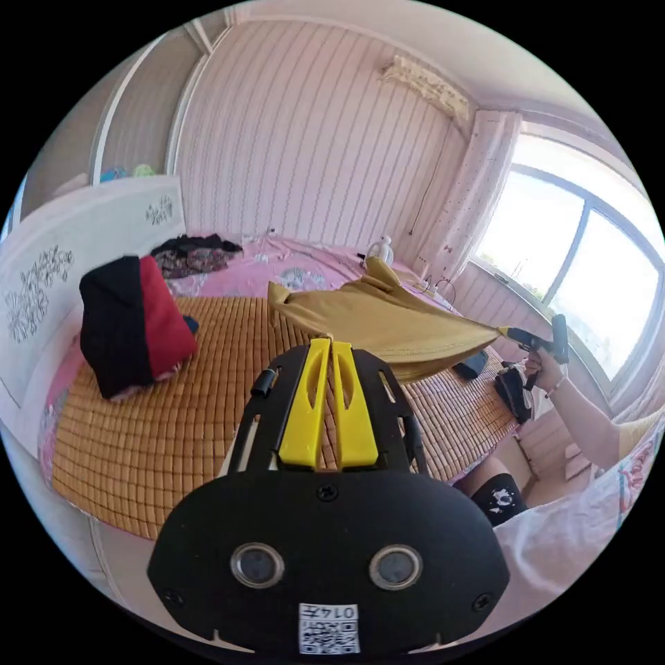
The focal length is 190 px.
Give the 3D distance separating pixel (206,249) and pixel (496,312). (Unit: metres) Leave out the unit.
2.31
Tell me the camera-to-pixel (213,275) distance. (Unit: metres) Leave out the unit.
0.85
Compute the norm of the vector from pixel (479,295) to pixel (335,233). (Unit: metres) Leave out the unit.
1.57
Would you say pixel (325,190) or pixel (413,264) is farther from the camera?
pixel (413,264)
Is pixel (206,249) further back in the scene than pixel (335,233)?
nope
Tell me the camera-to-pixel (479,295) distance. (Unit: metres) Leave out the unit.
1.60
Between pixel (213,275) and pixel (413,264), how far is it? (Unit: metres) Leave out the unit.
2.19
